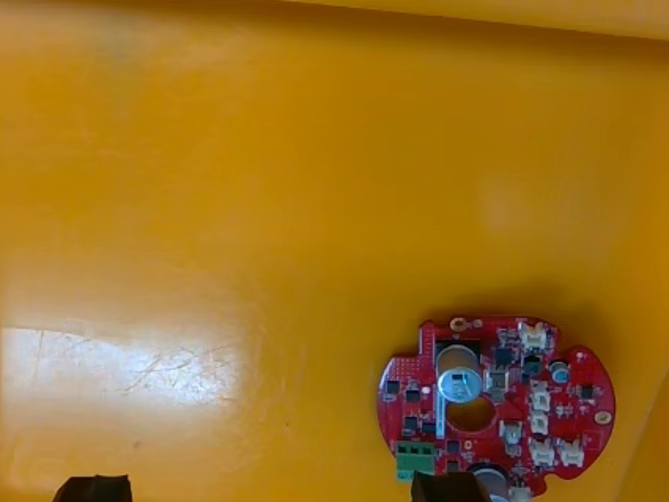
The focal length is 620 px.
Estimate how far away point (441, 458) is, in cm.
25.8
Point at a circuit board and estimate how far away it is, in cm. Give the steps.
Position in the image: (512, 403)
Edge pixels: (383, 376), (608, 436)
Size in the image = sqrt((608 - 383)^2 + (436 - 376)^2) = 233 px
Physical size: about 9.4 cm
Distance = focal length * physical size / size in the image = 620 * 9.4 / 233 = 25.0 cm
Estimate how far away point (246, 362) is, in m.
0.251
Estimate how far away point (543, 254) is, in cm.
23.1
